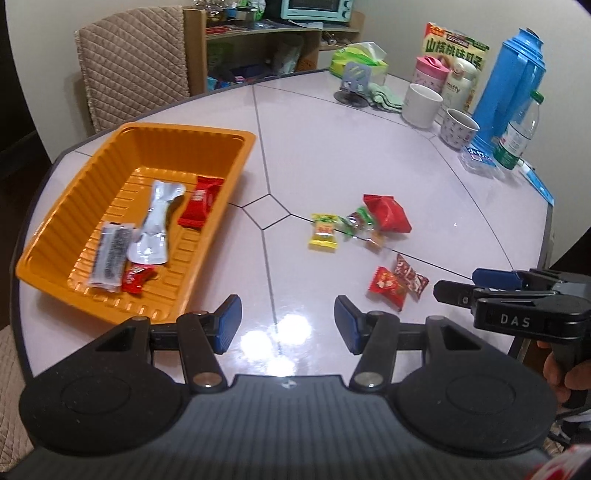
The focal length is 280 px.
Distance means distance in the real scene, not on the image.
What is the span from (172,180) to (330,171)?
23.5 centimetres

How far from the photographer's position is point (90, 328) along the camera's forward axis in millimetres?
225

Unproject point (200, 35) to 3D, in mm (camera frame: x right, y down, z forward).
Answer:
(-312, -701, 753)

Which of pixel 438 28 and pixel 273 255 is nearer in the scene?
pixel 273 255

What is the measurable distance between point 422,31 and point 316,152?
1.08 meters

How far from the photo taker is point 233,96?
546 millimetres

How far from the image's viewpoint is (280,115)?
0.50 m

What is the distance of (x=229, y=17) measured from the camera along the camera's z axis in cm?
93.2

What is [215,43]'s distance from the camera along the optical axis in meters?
1.13

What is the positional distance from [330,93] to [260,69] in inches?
33.46

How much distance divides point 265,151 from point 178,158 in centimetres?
13.9

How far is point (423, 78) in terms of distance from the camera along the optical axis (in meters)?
0.54

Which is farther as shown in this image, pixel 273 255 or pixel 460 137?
pixel 460 137

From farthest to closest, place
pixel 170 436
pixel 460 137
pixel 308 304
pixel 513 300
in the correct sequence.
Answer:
pixel 460 137
pixel 308 304
pixel 513 300
pixel 170 436

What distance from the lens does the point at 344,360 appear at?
0.24 metres

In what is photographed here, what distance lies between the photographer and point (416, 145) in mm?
502

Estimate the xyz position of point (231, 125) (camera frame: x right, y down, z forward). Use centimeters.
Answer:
(-10.4, -19.6, 46.8)

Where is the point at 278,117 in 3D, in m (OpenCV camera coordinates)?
(-0.021, -0.222, 0.498)

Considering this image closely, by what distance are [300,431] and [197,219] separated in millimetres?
292

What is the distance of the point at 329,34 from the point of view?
1.17 meters

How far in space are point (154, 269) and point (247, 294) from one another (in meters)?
0.11

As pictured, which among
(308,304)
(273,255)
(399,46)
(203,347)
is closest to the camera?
(203,347)
